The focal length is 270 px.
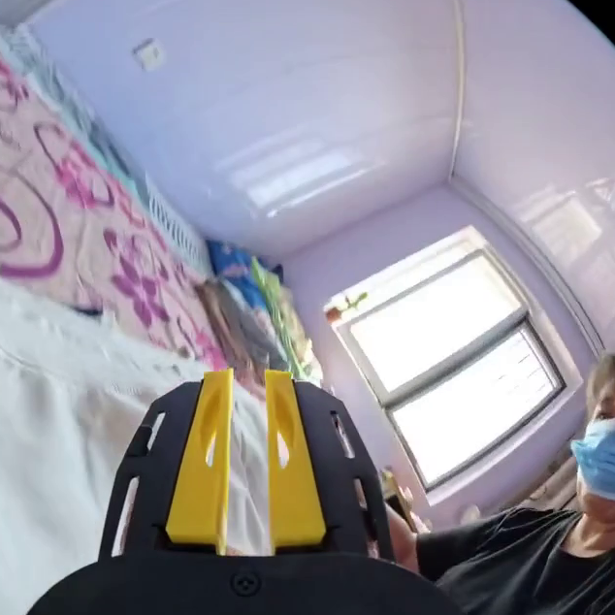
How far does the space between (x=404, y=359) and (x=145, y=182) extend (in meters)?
1.758

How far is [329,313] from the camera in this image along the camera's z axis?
6.424 feet

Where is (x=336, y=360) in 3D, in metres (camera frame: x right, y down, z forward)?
(0.188, 0.331, 1.734)

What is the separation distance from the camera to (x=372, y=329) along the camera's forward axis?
1892 millimetres

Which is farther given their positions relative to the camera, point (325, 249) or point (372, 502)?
point (325, 249)

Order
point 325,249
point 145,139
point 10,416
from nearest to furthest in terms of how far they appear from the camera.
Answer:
1. point 10,416
2. point 145,139
3. point 325,249

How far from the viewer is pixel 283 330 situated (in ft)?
4.312

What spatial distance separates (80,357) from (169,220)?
3.439 feet

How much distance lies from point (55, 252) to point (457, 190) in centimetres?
287.4

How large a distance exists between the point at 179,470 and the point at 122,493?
19 millimetres

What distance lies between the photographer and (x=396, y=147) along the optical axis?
1.784 m

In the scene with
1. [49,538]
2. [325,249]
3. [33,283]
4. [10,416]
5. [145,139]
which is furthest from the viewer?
[325,249]

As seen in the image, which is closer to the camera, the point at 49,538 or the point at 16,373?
the point at 49,538

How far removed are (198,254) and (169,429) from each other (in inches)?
54.38

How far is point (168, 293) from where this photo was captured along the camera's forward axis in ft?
1.805

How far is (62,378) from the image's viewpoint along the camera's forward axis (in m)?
0.142

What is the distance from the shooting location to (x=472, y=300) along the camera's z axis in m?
1.876

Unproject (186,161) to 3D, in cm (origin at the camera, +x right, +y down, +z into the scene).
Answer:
(-55.5, -76.2, 120.4)

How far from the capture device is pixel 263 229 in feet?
5.954

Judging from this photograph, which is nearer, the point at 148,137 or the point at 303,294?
the point at 148,137

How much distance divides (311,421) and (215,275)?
1419mm

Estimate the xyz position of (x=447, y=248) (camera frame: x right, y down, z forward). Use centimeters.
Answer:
(113.4, -50.8, 210.5)

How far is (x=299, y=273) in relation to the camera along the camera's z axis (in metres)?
2.059
